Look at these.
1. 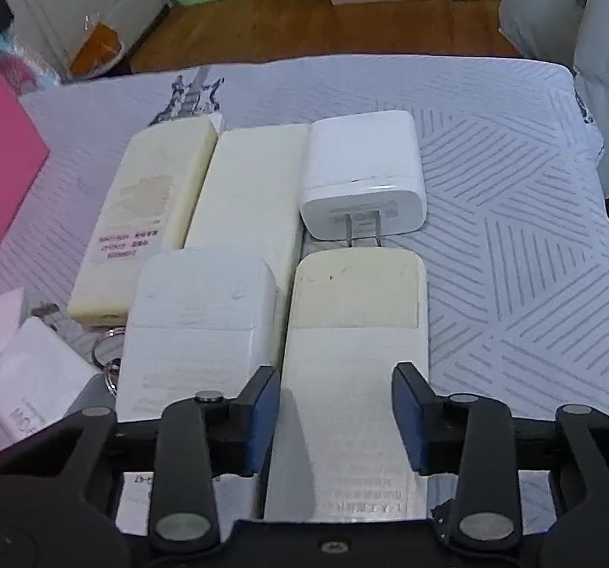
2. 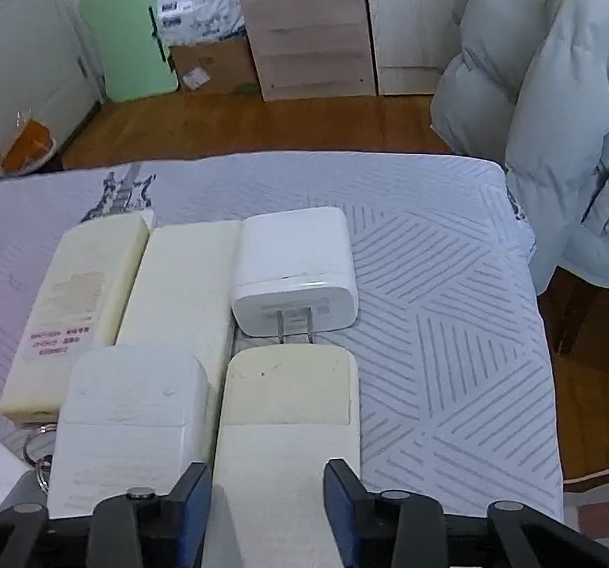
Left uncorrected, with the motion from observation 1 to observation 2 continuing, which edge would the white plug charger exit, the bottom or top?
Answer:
bottom
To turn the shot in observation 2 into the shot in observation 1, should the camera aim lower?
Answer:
yes
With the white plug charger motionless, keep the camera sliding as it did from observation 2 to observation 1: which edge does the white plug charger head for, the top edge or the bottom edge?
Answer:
the top edge
